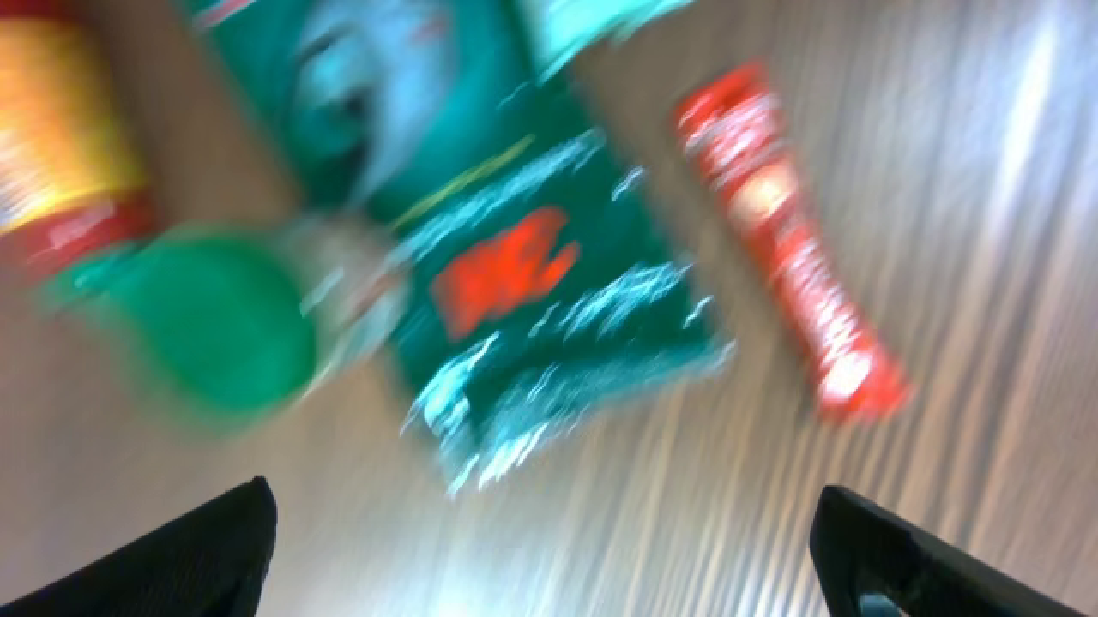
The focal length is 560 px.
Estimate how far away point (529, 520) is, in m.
0.275
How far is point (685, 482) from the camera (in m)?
0.262
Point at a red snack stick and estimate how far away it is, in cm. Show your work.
Location: (788, 240)
Edges: (710, 83), (867, 419)
Size in the image = sqrt((867 - 710)^2 + (419 - 83)^2) = 371 px
True size: about 16.4 cm
Depth = focal length * true size / size in the image = 560 * 16.4 / 371 = 24.8 cm
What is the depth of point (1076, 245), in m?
0.229
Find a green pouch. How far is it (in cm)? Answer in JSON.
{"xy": [549, 281], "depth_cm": 24.6}
